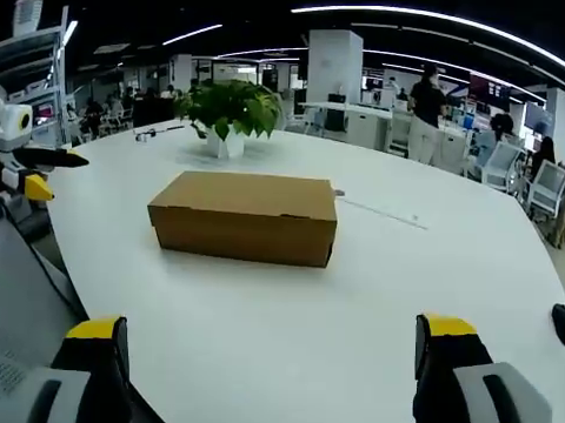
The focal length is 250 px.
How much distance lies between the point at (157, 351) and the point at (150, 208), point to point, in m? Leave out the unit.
0.225
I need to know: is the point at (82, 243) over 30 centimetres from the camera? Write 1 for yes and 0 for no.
1
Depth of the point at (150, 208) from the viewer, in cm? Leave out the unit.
36.0
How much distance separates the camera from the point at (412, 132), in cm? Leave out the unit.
243.6
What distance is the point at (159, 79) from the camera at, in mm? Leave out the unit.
5466
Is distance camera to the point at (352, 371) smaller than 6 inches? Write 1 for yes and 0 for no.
0
